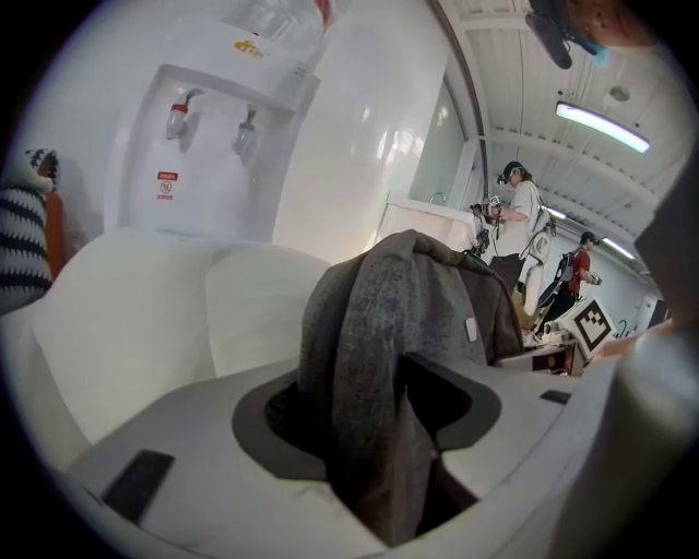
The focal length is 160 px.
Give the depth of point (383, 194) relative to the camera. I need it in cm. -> Looks like 91.3 cm.
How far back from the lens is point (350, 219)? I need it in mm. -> Estimated at 817 mm.
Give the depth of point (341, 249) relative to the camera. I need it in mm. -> I'd estimate 858 mm.
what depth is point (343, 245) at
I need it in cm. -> That's 85.5 cm.
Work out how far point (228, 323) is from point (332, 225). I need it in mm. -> Around 681 mm.
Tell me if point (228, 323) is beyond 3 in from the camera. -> Yes
